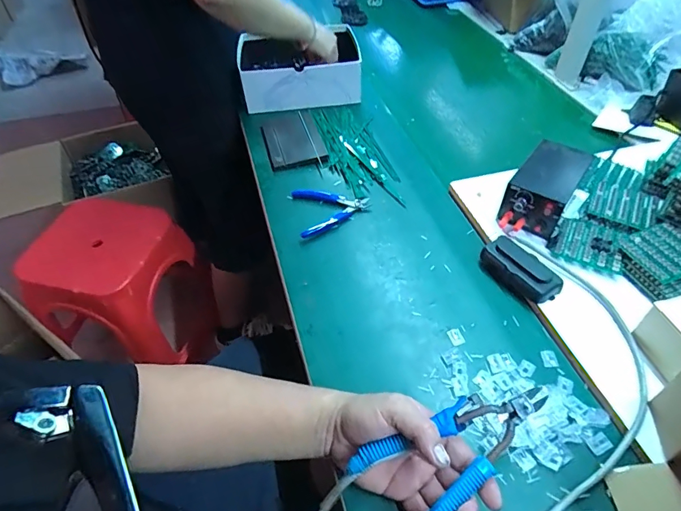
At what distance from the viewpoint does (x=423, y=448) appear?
1.211 ft

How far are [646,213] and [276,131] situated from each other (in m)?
0.66

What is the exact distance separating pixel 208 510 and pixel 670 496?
0.48m

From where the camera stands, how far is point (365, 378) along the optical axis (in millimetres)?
523

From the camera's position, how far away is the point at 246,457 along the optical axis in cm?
43.1

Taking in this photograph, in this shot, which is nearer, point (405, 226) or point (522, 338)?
point (522, 338)

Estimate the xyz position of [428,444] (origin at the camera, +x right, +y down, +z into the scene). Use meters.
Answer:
(0.074, 0.159, 0.368)

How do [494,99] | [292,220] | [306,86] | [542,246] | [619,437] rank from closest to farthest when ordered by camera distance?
[619,437] < [542,246] < [292,220] < [306,86] < [494,99]

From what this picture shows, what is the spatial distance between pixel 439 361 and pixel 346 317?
128 mm

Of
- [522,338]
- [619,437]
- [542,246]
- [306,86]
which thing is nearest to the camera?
[619,437]

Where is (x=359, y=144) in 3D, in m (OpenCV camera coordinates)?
(0.036, -0.208, 0.826)

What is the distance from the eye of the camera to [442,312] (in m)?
0.57

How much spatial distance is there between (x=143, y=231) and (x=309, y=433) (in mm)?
805

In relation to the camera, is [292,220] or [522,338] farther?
[292,220]

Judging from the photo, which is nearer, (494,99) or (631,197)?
(631,197)

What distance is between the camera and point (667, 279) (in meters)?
0.55

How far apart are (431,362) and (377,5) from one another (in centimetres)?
131.3

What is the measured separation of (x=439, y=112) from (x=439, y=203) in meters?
0.31

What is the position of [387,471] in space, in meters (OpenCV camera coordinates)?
(0.045, 0.209, 0.424)

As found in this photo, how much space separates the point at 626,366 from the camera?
497mm

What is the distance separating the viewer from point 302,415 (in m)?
0.43

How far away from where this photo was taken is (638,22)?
986 mm

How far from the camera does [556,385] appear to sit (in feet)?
1.62
